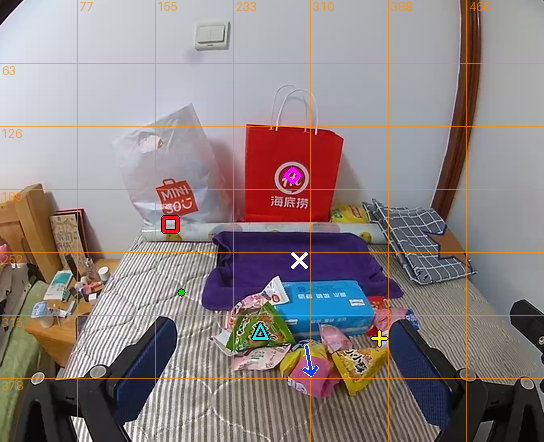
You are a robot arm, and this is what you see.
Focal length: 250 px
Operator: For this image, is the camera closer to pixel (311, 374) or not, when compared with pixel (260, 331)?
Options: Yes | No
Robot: Yes
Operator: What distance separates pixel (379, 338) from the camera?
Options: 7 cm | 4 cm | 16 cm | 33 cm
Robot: 33 cm
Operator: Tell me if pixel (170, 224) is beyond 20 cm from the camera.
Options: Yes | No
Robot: Yes
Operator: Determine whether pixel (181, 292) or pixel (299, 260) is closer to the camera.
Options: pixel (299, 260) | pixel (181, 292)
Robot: pixel (181, 292)
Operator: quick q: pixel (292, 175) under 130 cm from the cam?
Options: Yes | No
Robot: Yes
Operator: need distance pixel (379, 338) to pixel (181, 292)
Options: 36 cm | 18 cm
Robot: 36 cm
